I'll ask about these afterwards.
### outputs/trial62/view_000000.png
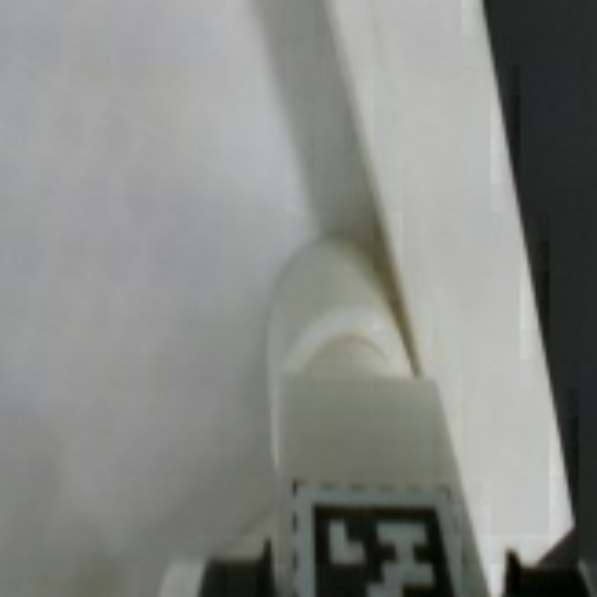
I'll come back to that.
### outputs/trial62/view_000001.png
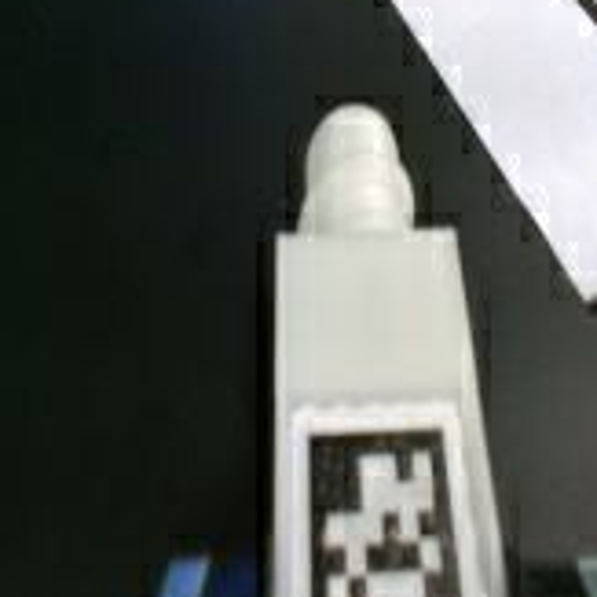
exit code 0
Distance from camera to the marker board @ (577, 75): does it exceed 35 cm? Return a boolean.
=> False
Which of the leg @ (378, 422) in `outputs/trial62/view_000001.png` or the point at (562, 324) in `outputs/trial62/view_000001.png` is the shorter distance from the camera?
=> The leg @ (378, 422) in `outputs/trial62/view_000001.png`
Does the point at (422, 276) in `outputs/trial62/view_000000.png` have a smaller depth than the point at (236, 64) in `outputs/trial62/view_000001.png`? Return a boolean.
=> True
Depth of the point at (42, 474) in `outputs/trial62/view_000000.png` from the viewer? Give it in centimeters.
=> 15.5 cm
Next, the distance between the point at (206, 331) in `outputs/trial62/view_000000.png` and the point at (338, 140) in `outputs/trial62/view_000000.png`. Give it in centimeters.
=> 4.3 cm
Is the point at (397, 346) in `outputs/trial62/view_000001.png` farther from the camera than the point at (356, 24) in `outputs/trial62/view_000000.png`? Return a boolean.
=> False
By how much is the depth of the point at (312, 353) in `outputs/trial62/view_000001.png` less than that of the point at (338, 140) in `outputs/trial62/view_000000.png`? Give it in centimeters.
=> 6.7 cm
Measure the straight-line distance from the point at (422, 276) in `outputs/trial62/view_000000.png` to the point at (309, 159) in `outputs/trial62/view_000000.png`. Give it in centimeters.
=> 3.5 cm
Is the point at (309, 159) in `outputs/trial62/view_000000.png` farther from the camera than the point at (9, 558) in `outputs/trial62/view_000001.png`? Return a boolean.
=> True
